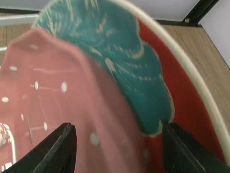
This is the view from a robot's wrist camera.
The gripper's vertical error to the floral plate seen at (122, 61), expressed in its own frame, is 0.022 m up.
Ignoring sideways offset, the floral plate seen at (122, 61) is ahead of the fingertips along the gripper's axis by 0.033 m.
